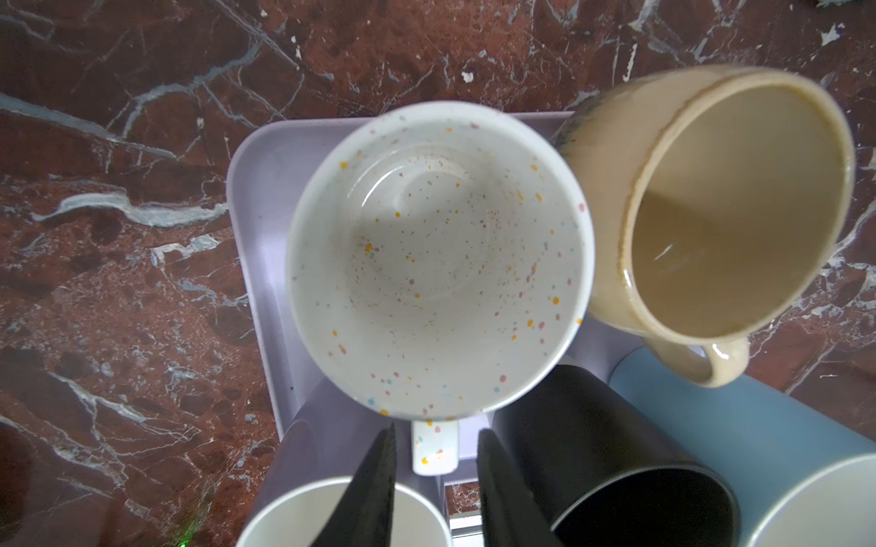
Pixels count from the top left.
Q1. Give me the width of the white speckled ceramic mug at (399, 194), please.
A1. 8.8 cm wide.

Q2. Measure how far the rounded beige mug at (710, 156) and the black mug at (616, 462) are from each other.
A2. About 12.7 cm apart.

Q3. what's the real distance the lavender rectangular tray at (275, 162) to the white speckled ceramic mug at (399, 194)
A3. roughly 7.7 cm

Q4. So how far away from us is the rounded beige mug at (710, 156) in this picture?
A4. Maybe 13.4 cm.

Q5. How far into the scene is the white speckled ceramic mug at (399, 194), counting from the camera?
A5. I'd say 13.0 cm.

